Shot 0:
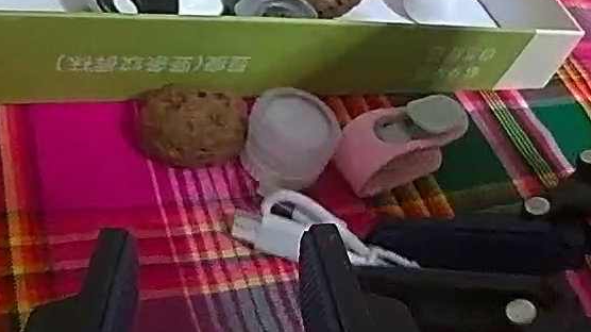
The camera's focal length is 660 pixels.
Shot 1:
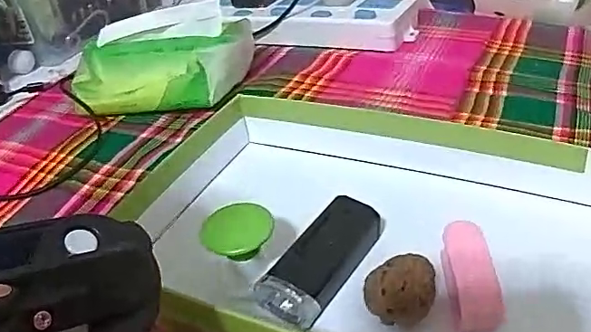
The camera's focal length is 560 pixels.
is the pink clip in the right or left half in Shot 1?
right

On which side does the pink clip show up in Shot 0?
right

